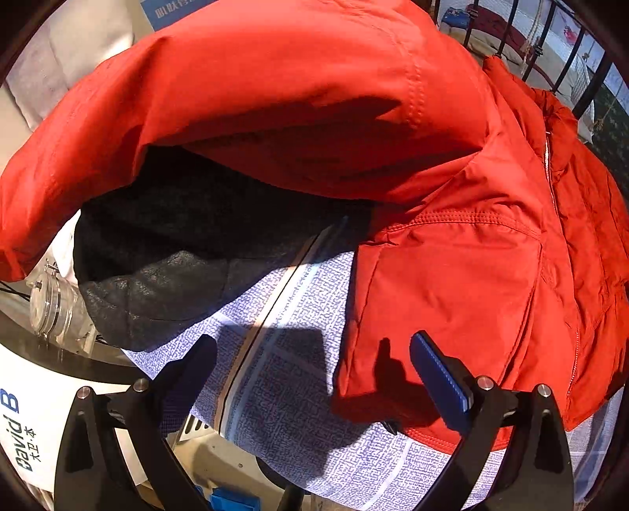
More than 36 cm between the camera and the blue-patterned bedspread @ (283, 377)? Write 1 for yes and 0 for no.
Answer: 0
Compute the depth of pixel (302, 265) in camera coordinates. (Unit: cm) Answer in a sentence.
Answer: The scene depth at pixel (302, 265) is 21.1 cm.
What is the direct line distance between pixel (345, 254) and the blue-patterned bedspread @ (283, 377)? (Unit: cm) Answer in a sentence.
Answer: The distance of pixel (345, 254) from the blue-patterned bedspread @ (283, 377) is about 11.7 cm.
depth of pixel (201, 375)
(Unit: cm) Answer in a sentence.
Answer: The camera sees pixel (201, 375) at a depth of 8.8 cm.
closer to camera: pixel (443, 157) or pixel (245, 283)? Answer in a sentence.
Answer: Between pixel (245, 283) and pixel (443, 157), the nearer to the camera turns out to be pixel (443, 157).
